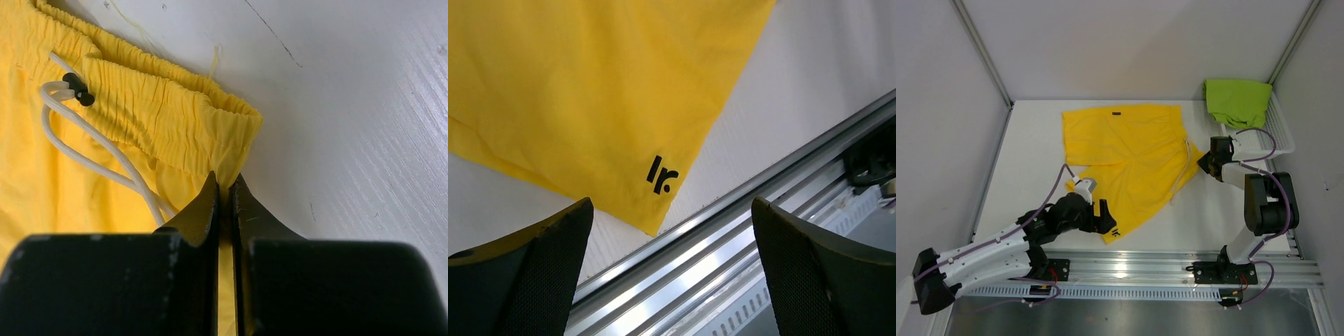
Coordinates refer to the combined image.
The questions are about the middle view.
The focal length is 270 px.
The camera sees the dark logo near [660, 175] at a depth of 24 cm.
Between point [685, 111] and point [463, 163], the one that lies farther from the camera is point [685, 111].
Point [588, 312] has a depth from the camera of 23 cm.
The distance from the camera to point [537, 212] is 20 cm.
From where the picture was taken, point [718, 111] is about 27 cm away.
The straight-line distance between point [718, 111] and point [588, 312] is 21 cm.
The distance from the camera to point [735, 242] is 29 cm.
